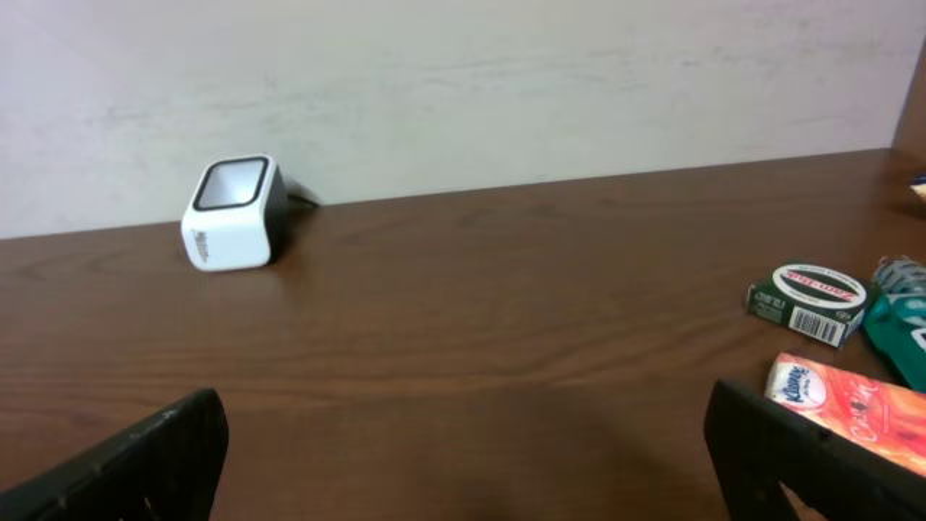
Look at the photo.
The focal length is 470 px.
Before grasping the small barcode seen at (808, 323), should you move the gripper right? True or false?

True

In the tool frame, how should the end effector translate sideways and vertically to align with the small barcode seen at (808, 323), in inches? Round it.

10 right and 4 down

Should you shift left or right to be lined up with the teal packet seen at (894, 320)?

right

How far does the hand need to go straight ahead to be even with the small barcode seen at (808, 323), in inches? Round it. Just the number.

8

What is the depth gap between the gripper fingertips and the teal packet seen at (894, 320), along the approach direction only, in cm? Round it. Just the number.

19

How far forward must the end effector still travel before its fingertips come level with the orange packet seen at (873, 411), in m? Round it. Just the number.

0.12

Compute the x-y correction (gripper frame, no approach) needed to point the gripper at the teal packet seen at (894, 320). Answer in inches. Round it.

11 right and 4 down

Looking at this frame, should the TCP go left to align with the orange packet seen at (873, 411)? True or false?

False

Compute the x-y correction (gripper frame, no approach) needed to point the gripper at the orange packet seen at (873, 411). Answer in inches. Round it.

9 right and 4 down

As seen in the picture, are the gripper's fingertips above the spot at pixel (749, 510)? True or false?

True

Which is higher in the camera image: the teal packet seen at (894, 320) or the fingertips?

The teal packet seen at (894, 320)

